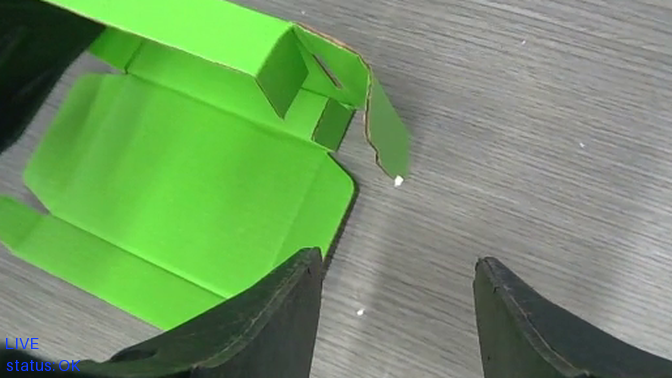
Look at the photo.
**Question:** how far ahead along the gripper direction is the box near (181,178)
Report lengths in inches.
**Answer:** Around 3.3 in to go.

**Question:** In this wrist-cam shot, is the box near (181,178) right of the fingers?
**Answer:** No

